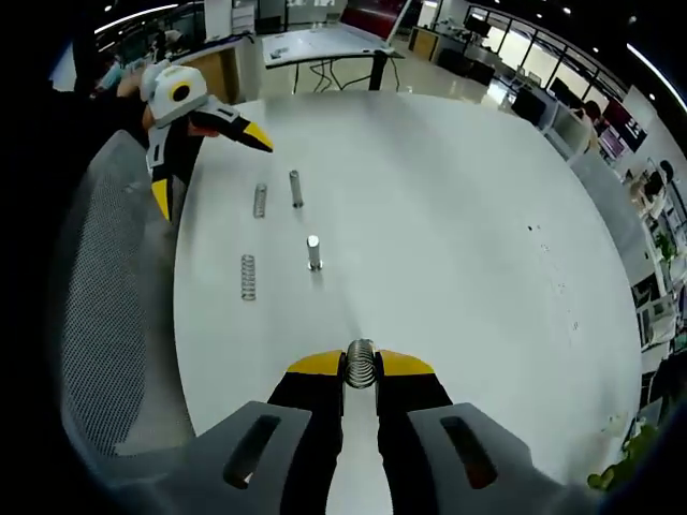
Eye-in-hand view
- Distance (the little spring at (x=361, y=364), pixel (x=228, y=172)): 13.9 inches
- less depth (the little spring at (x=361, y=364) vs pixel (x=513, y=244)): the little spring at (x=361, y=364)
- pixel (x=262, y=339) camera depth: 8.4 inches
- nearest pick (pixel (x=228, y=172), pixel (x=521, y=335)): pixel (x=521, y=335)
- depth to pixel (x=436, y=234): 11.7 inches
